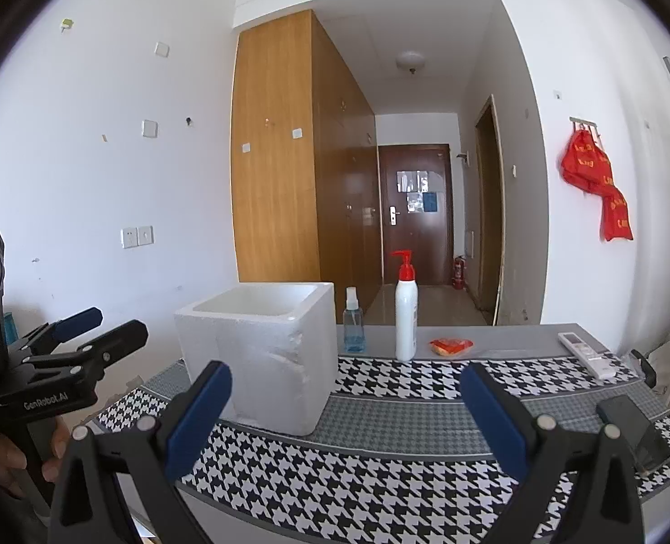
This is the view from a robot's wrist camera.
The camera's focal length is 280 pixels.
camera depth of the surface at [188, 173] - 1.29m
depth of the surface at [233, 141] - 1.60m
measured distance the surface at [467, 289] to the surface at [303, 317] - 3.58m
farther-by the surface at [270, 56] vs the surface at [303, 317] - 1.12m
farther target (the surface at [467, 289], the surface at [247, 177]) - The surface at [467, 289]
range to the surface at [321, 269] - 1.62m
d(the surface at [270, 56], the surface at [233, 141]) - 0.66m
